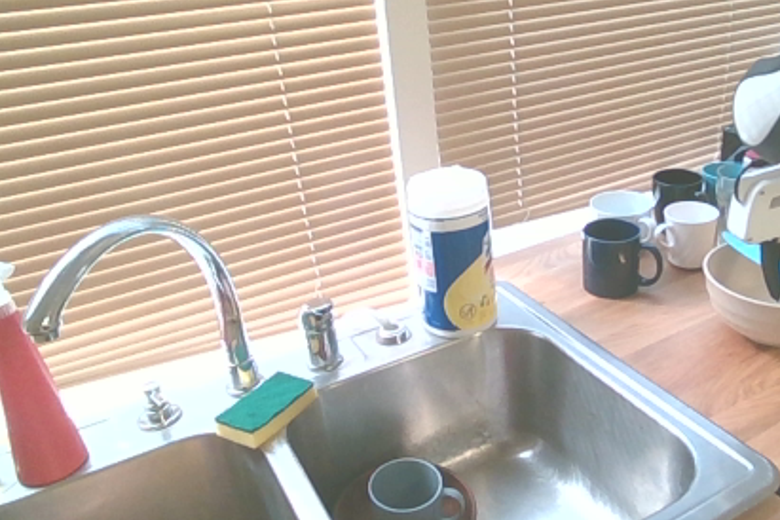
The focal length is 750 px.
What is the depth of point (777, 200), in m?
0.826
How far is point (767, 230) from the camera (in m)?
0.835
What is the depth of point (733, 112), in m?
0.718
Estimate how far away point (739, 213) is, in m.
0.826
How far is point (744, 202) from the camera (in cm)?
81.6
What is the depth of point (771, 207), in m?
0.828
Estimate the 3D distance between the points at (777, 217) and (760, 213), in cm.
2.6
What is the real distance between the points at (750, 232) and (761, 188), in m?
0.051
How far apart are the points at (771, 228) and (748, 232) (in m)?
0.031
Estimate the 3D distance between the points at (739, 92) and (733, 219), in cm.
17.8
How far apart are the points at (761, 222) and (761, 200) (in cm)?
2.9
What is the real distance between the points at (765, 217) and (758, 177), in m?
0.045
